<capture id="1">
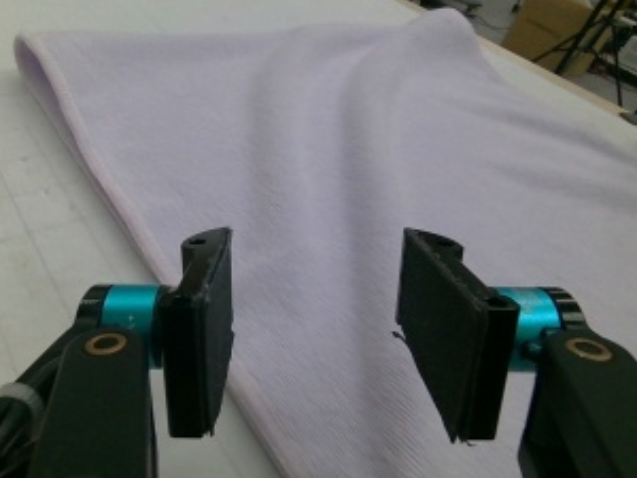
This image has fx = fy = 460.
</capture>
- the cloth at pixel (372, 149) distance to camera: 27.8 centimetres
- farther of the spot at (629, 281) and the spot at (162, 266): the spot at (629, 281)
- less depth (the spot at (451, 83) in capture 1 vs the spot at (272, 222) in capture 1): the spot at (272, 222) in capture 1
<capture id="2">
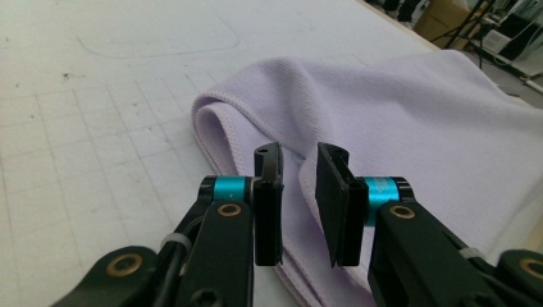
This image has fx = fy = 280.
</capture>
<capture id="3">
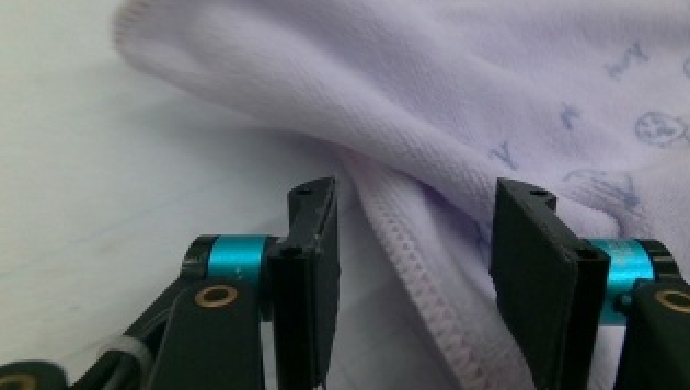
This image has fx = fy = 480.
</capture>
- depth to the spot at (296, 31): 10.3 centimetres
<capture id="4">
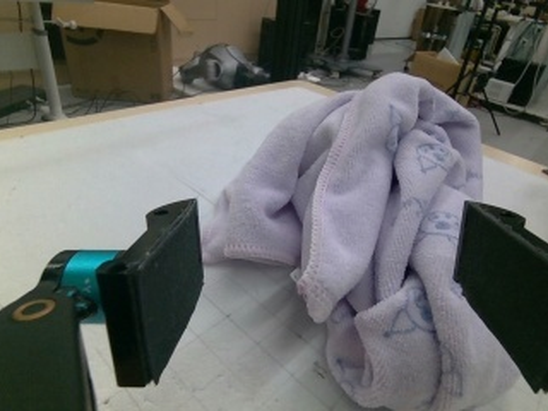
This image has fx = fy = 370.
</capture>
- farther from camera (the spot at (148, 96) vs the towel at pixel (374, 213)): the spot at (148, 96)
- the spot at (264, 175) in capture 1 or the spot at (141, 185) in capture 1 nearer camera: the spot at (141, 185) in capture 1
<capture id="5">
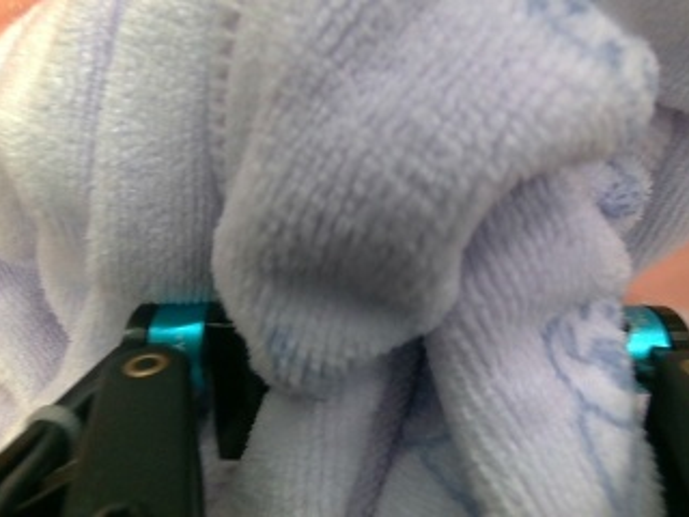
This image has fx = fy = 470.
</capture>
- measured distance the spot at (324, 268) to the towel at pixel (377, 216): 1.0 centimetres
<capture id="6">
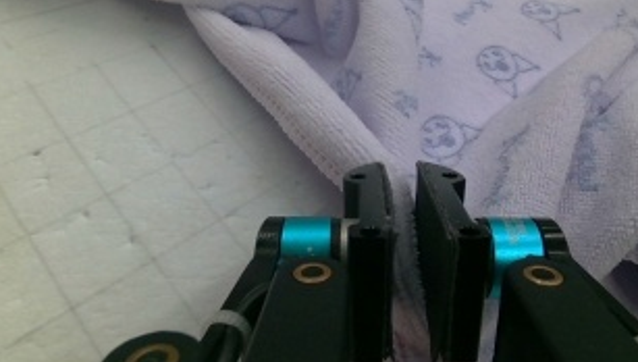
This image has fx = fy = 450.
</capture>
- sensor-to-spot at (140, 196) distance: 12.8 centimetres
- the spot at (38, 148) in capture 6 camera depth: 13.2 centimetres
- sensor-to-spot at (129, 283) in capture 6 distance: 11.4 centimetres
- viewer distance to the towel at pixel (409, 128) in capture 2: 24.8 centimetres
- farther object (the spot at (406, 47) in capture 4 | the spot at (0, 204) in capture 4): the spot at (406, 47) in capture 4
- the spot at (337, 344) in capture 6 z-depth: 5.5 centimetres
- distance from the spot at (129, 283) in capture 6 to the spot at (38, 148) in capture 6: 5.0 centimetres
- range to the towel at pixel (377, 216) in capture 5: 5.6 centimetres
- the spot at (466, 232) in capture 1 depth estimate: 24.0 centimetres
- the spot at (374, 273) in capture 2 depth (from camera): 7.2 centimetres
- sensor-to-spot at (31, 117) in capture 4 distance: 188.8 centimetres
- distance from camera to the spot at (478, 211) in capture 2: 20.3 centimetres
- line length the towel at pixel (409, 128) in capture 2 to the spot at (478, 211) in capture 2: 8.4 centimetres
